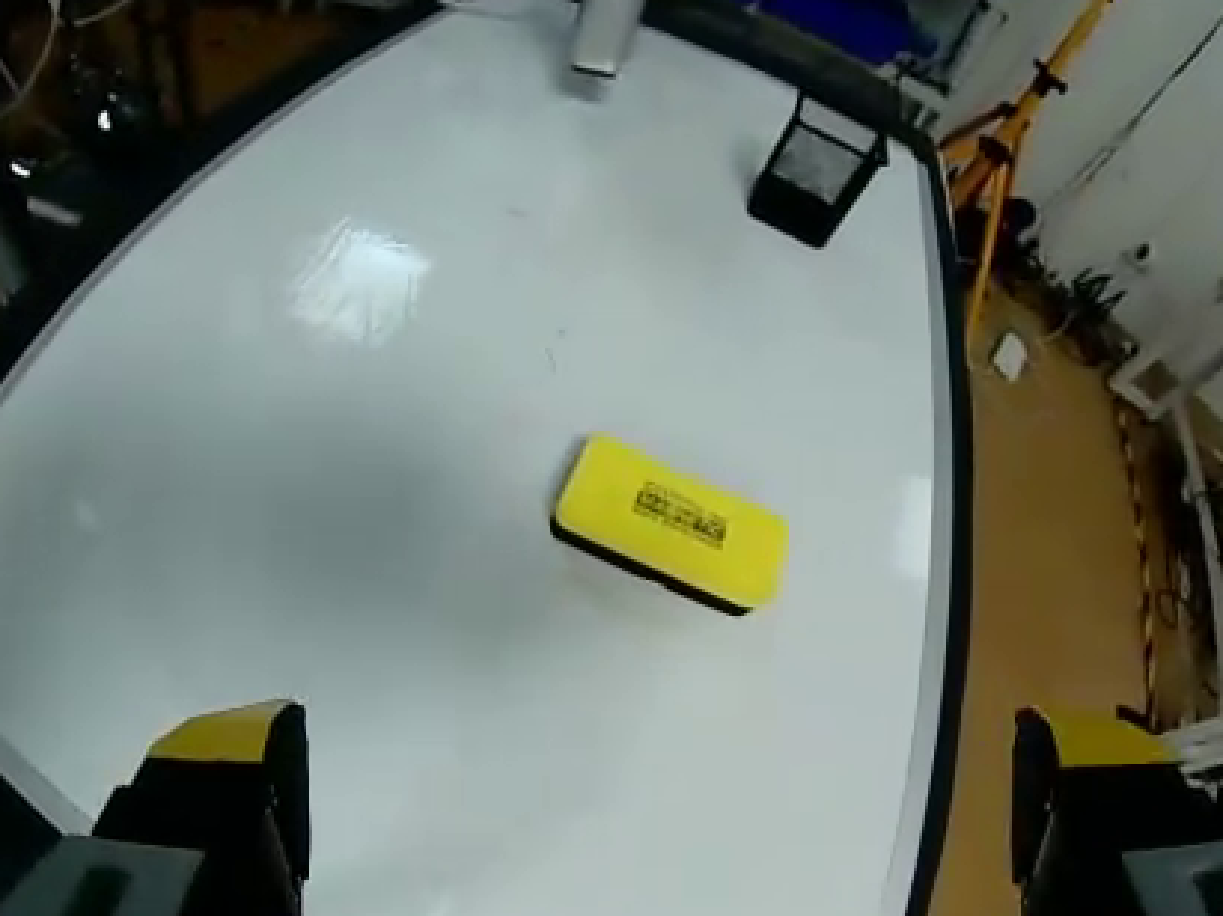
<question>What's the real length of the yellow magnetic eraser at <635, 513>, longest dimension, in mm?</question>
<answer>Roughly 110 mm at its longest.</answer>
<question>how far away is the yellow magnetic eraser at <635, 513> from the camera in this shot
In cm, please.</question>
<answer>I'd say 28.9 cm.</answer>
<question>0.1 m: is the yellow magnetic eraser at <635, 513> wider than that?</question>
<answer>no</answer>
